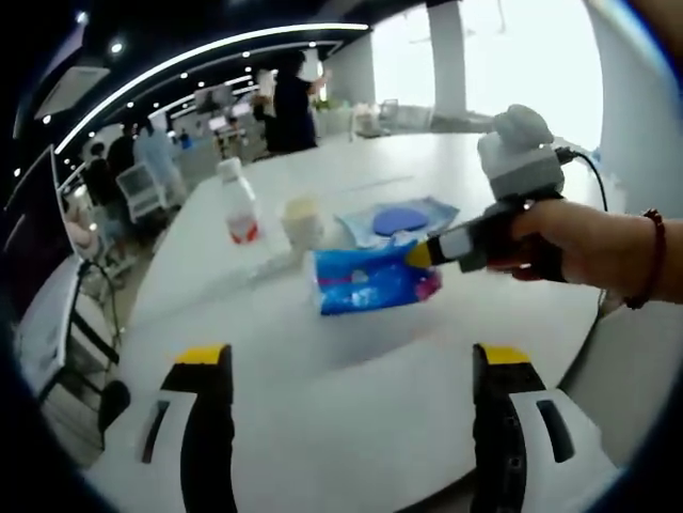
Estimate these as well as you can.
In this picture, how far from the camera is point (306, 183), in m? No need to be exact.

Depth: 0.6 metres.

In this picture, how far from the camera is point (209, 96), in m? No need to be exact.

Depth: 2.0 metres.

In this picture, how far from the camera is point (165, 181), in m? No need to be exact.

Depth: 1.7 metres.

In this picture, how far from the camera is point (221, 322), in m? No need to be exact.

Depth: 0.3 metres.

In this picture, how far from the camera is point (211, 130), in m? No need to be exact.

Depth: 2.3 metres.

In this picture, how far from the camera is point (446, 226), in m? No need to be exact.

Depth: 0.4 metres.

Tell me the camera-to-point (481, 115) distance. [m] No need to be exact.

The depth is 2.0 metres.

